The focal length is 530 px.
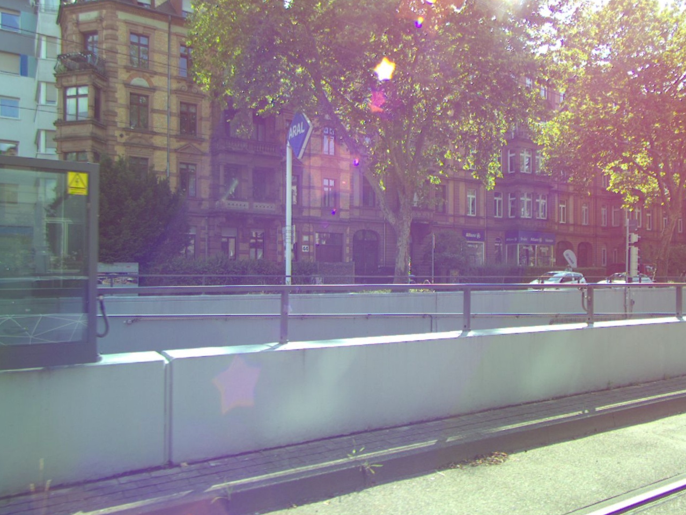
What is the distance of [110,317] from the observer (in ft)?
35.0

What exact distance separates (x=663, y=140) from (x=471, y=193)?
47.6ft

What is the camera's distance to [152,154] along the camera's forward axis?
3022cm

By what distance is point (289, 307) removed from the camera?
12.9 meters

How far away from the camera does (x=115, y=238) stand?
2307 centimetres

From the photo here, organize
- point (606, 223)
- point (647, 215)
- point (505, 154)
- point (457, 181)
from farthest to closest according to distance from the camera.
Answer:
point (647, 215), point (606, 223), point (505, 154), point (457, 181)

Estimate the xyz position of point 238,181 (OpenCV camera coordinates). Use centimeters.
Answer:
(-664, -461, 3312)

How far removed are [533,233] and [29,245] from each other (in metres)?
47.8

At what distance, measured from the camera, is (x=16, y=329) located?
9664mm

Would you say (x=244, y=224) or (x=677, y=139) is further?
(x=677, y=139)

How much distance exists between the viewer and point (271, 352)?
1256 centimetres

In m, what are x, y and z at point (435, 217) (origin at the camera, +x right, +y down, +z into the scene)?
(7.34, -3.04, 42.90)

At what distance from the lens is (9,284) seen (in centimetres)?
293

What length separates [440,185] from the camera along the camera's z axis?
43.6 meters

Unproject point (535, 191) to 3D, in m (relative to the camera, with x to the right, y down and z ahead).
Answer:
(16.95, -5.57, 48.08)

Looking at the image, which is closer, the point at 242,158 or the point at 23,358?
the point at 23,358

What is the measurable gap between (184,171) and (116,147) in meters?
4.09

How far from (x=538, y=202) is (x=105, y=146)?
3623 centimetres

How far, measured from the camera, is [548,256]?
48.5 m

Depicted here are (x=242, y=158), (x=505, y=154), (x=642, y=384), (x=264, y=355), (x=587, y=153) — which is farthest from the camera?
(x=505, y=154)

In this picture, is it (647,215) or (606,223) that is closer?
(606,223)

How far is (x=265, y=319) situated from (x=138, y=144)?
2118cm

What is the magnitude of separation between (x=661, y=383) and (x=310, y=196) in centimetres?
3088
